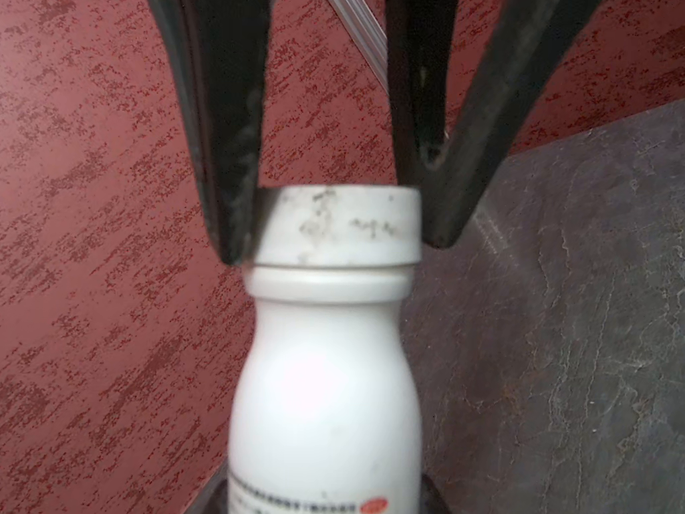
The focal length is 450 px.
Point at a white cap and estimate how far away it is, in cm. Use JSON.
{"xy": [343, 224], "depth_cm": 6.6}
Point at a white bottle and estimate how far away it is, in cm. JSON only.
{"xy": [325, 424], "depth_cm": 6.7}
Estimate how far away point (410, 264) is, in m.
0.073
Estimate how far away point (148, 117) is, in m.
0.524
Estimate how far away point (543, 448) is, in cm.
26.7
